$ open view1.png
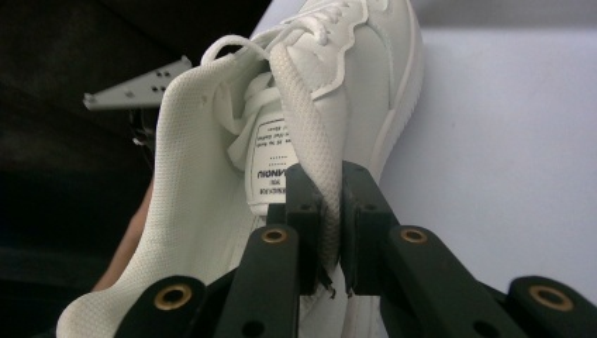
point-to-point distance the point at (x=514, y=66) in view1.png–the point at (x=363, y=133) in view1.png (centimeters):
12.2
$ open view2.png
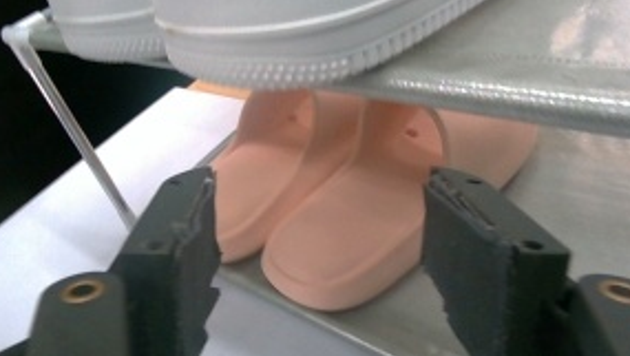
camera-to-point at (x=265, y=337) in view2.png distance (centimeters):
30.7
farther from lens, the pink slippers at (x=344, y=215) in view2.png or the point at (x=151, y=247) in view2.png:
pink slippers at (x=344, y=215) in view2.png
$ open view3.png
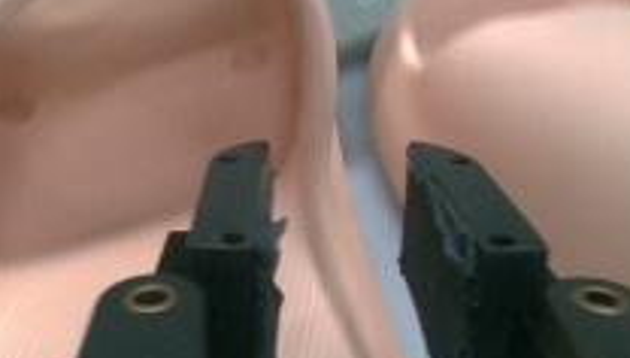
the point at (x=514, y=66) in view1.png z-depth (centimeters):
19.0
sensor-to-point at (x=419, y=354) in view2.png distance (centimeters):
27.5
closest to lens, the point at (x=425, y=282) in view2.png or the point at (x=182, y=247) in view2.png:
point at (x=182, y=247) in view2.png
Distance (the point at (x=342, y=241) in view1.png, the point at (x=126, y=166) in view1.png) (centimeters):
126.8
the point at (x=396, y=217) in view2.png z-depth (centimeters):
31.8
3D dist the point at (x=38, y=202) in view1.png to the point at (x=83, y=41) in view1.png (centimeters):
57.2
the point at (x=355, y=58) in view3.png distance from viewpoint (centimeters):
22.6
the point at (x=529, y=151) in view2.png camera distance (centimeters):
35.8
